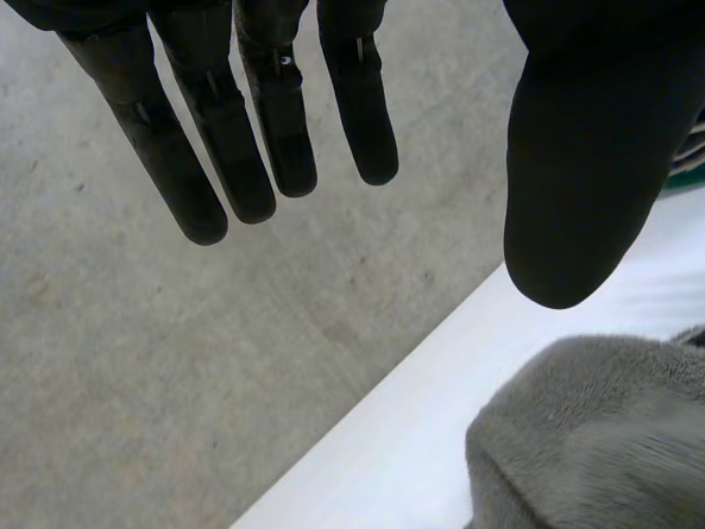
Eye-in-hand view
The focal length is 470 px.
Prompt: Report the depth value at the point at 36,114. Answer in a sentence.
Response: The camera is 611mm from the point at 36,114.

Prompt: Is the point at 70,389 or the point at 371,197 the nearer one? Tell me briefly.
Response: The point at 70,389, it seems.

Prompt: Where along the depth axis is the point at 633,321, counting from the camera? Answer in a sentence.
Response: I'd say 449mm.

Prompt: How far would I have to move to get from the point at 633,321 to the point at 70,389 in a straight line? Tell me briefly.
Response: roughly 654mm

